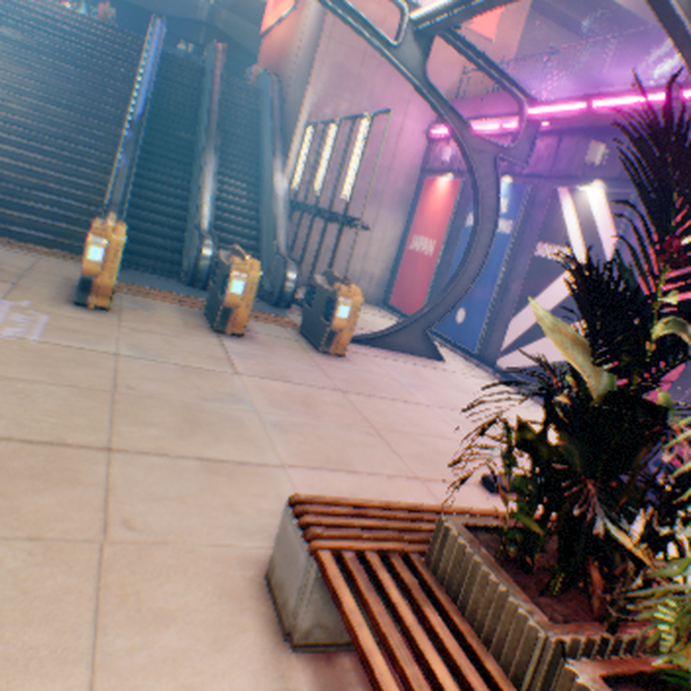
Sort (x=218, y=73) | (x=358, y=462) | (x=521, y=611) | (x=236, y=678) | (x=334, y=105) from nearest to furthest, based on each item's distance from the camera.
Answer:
(x=521, y=611) → (x=236, y=678) → (x=358, y=462) → (x=334, y=105) → (x=218, y=73)

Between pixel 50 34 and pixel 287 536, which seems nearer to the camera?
pixel 287 536

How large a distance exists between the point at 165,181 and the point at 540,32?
1590 cm

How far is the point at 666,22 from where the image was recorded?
20.4 feet

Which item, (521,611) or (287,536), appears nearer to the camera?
(521,611)

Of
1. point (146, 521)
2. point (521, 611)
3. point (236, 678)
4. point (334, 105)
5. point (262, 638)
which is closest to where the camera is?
point (521, 611)

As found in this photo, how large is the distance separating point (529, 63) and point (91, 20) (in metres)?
15.5

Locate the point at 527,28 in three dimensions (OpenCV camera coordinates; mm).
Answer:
(7248, -12488, 23763)

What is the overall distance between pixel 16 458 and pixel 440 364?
10.0 meters

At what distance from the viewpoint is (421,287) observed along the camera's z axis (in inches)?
746

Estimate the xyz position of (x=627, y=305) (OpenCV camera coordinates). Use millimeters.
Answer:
(1463, -208, 3039)

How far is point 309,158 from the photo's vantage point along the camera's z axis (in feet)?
65.6

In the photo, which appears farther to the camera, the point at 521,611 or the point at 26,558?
the point at 26,558

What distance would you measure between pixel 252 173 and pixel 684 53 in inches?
610

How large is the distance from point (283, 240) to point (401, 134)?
251 inches

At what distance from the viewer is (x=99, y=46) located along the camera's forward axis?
2080 cm

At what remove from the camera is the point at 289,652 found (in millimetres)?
3720

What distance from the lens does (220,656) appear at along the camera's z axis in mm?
3589

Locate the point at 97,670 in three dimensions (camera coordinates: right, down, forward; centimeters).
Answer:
(-117, 159, 334)

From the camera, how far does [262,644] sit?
3.74m

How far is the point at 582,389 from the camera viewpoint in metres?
3.22

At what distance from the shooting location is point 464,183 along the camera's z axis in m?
17.9

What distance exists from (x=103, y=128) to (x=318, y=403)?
13.0 meters
